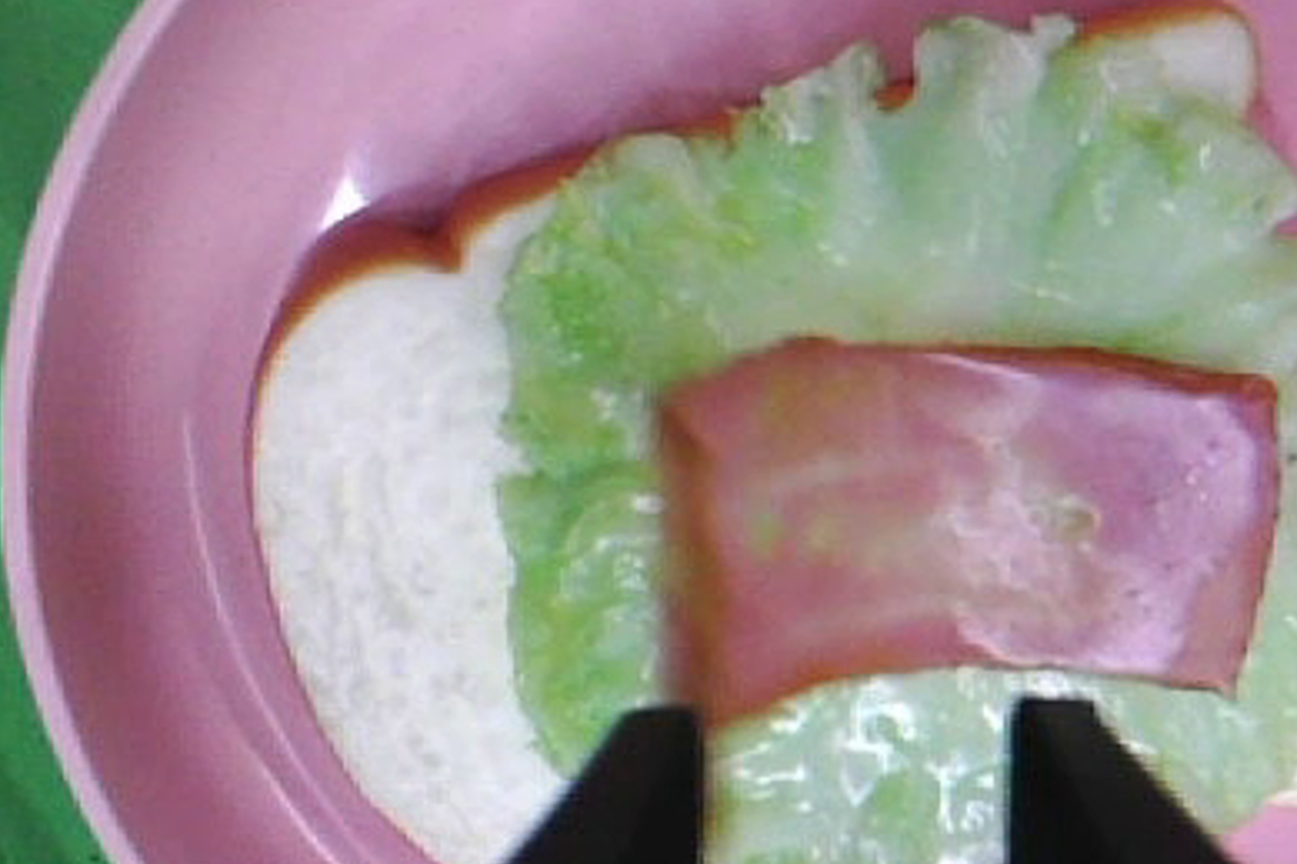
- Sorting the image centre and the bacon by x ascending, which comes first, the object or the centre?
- The centre
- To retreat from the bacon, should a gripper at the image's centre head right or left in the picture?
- Left
